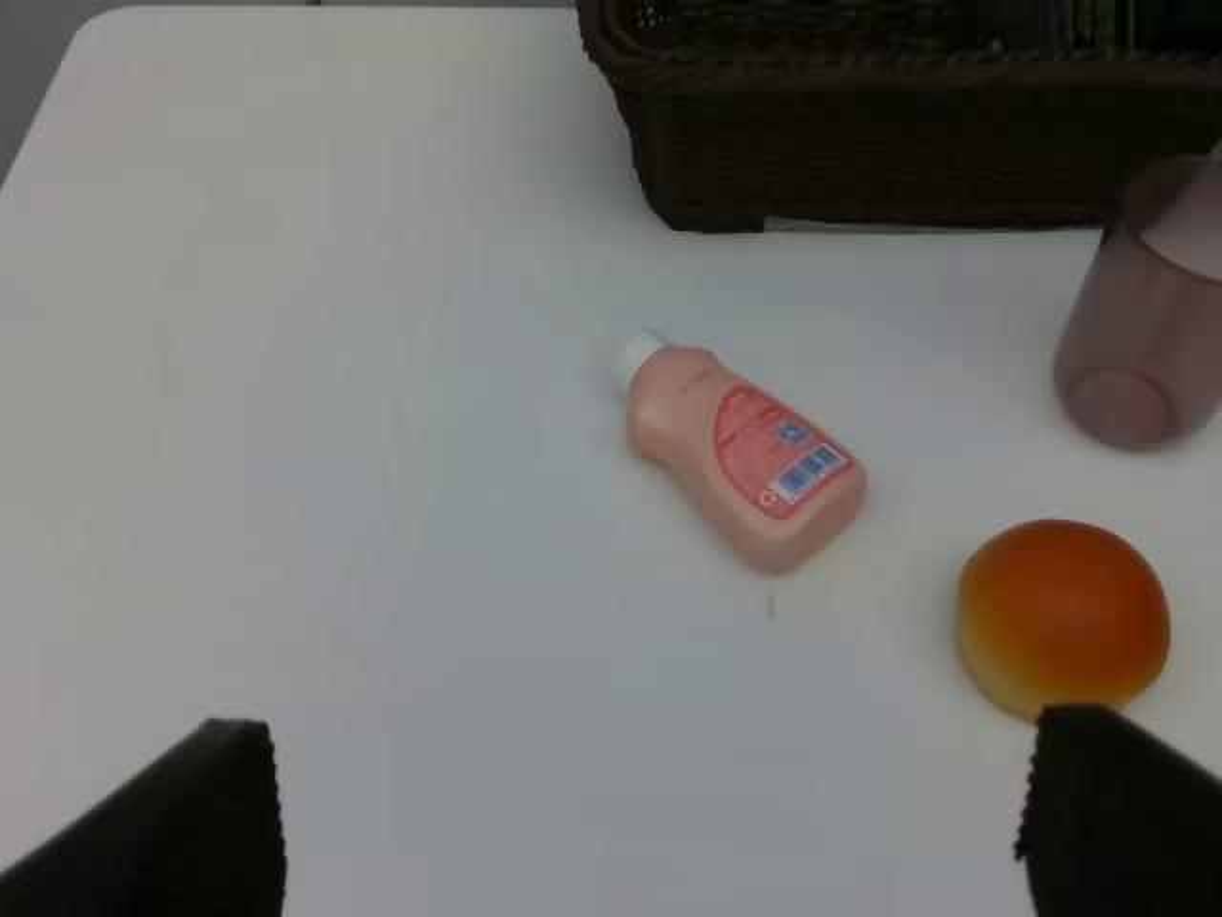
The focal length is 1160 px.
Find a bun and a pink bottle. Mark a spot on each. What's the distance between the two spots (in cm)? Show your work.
Bun: pixel (1062, 621), depth ≈ 36.3 cm
Pink bottle: pixel (766, 472), depth ≈ 41.0 cm
Gap in the image plane ≈ 9.6 cm
Depth gap = 41.0 - 36.3 = 4.7 cm
Total distance = √(gap in the image plane² + depth gap²) = √(9.6² + 4.7²) = 10.7 cm
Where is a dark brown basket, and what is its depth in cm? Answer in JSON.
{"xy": [799, 109], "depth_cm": 46.4}
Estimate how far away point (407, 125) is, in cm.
57.7
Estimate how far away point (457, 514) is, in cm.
44.0
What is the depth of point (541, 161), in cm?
56.1
